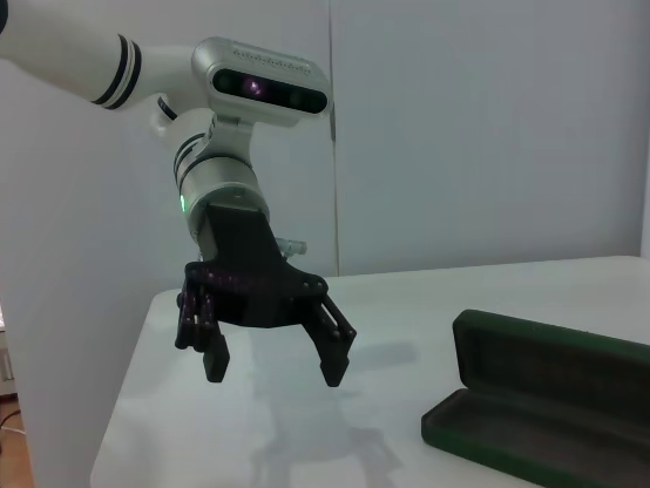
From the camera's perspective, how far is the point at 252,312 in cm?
40.0

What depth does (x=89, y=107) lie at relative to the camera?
70.7cm

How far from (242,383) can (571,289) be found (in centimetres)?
39.2

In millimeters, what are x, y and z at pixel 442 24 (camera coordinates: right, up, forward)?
(121, 227, 744)

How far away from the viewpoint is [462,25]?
0.749 meters

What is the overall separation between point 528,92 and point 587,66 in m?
0.069

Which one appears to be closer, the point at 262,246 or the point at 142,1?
the point at 262,246

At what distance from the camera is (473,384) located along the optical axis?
1.723 ft

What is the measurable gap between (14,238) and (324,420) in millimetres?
416

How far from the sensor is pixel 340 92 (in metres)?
0.748

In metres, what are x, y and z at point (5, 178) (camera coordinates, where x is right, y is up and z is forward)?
(-0.321, 0.065, 0.717)

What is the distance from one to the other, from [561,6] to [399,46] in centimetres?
17.8

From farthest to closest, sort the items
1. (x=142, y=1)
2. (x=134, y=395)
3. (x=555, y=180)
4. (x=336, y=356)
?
1. (x=555, y=180)
2. (x=142, y=1)
3. (x=134, y=395)
4. (x=336, y=356)

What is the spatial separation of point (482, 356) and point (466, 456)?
8.1 cm

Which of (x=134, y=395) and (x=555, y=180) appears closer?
(x=134, y=395)

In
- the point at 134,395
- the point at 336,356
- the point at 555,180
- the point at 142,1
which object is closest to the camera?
the point at 336,356

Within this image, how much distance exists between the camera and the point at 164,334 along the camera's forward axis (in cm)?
65.4

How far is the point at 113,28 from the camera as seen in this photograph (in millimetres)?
687

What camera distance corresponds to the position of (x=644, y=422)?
461 mm

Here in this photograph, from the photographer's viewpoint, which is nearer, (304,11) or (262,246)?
(262,246)

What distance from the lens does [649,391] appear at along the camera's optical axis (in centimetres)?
45.3

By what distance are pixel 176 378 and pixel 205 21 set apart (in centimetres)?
35.0

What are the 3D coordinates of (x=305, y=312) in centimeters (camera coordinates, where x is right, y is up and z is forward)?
(-1.1, -4.1, 42.0)
